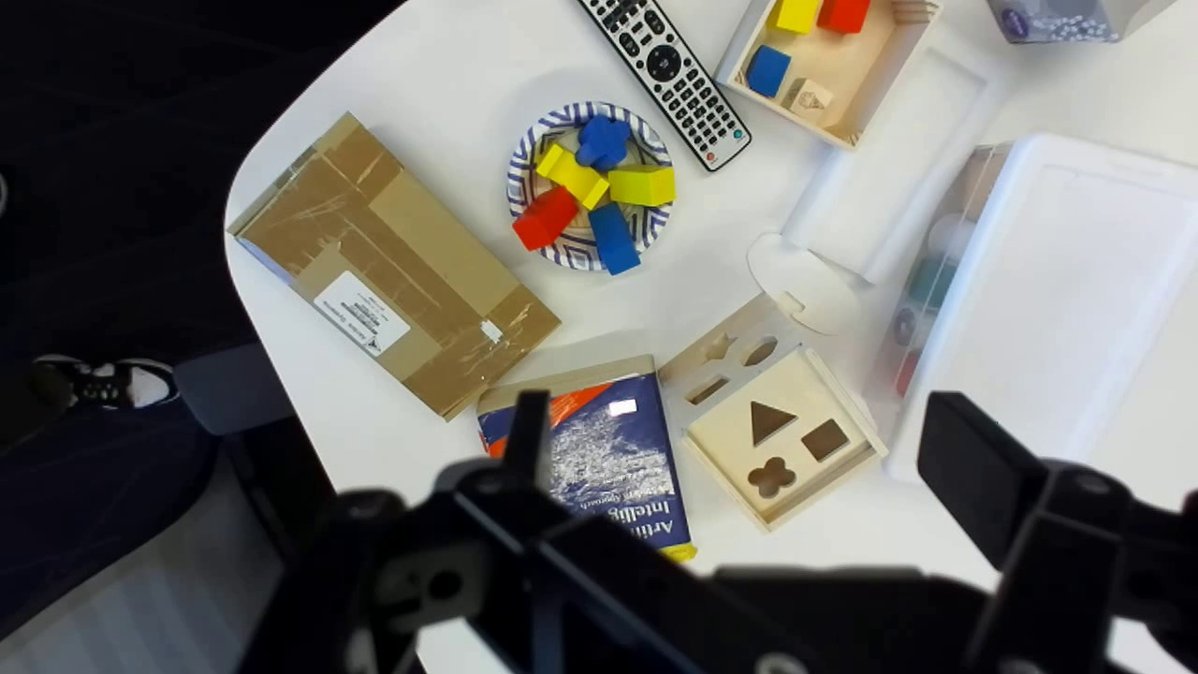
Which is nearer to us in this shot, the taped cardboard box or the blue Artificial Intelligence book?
the taped cardboard box

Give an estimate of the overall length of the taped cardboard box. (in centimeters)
about 25.7 cm

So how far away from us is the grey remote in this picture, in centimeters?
about 58.7 cm

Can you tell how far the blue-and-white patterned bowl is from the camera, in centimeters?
about 64.7 cm

